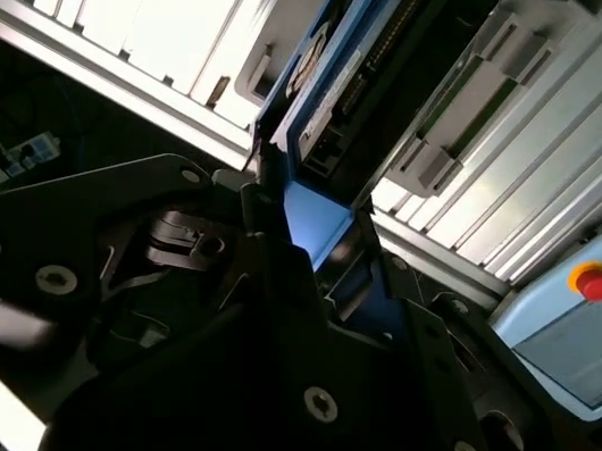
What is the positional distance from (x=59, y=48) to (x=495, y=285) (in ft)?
1.568

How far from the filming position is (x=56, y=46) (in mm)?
350

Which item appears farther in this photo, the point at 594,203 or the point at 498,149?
the point at 594,203

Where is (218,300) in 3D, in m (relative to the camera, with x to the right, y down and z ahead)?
(-0.019, 0.017, 0.101)

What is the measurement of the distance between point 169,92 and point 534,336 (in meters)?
0.439

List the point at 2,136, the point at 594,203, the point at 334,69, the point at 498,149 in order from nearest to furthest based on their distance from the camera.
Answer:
the point at 334,69 → the point at 498,149 → the point at 594,203 → the point at 2,136

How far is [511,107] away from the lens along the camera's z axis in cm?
38.9

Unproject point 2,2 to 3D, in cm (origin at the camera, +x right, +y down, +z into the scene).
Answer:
(-23.2, -17.3, 33.0)

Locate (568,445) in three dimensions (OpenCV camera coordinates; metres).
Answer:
(0.051, 0.042, 0.089)

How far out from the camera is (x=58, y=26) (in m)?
0.341

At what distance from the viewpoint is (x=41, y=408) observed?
2.33 inches

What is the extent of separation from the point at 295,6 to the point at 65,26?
0.604 ft

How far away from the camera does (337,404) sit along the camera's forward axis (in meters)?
0.067

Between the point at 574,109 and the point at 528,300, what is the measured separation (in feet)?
0.608

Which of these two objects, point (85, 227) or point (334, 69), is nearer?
point (85, 227)

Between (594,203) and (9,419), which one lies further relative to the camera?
(594,203)

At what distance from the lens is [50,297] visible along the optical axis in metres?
0.063

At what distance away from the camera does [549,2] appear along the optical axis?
13.06 inches

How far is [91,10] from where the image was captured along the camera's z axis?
1.105ft

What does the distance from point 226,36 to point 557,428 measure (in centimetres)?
34.2

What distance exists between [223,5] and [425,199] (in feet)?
0.820

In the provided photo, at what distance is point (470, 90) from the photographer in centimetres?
37.2

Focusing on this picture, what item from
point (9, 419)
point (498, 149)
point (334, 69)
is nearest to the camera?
point (9, 419)
